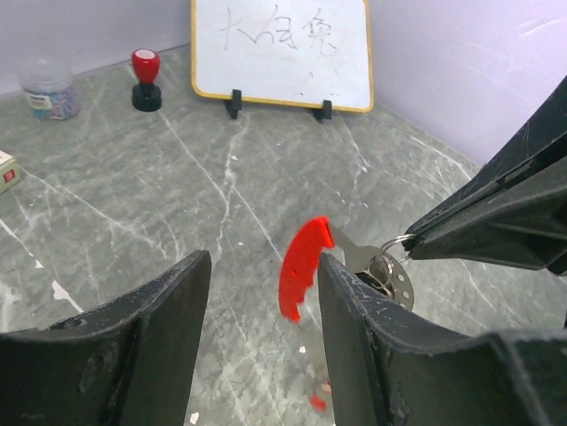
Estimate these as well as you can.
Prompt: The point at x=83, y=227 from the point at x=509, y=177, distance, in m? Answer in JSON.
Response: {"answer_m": 0.371}

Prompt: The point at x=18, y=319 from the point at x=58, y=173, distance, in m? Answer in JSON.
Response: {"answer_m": 0.173}

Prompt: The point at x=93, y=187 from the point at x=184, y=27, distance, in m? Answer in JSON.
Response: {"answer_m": 0.407}

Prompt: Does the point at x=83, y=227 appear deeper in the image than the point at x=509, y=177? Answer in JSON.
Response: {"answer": true}

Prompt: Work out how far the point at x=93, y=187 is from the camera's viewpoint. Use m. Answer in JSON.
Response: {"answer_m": 0.404}

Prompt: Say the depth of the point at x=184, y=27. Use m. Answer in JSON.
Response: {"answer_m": 0.665}

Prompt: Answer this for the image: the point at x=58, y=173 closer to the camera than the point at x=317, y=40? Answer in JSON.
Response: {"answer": true}

